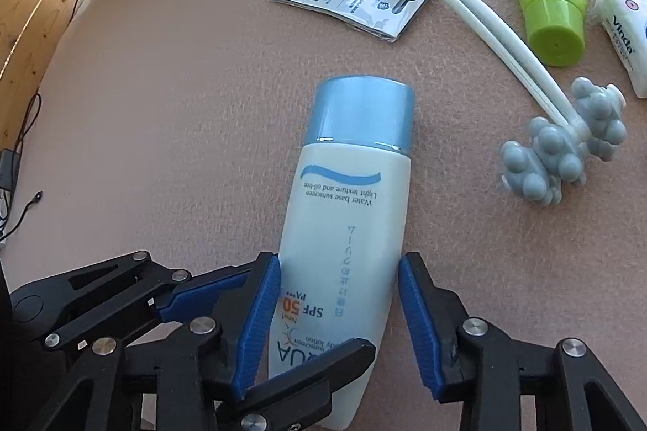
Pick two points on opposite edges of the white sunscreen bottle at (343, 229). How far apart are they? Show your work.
Actual size ~ 4.5 cm
Opposite edges: (284, 222), (404, 237)
Size in the image = sqrt((404 - 284)**2 + (237 - 222)**2) = 121 px
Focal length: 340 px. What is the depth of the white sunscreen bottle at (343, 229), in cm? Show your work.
Distance from the camera = focal length * actual size / size in the image = 340 * 4.5 / 121 = 12.6 cm
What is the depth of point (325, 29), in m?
0.184
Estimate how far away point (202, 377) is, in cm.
6.4
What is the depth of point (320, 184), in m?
0.122
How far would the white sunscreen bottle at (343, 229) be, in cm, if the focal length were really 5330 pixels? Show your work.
Distance from the camera = focal length * actual size / size in the image = 5330 * 4.5 / 121 = 198.2 cm
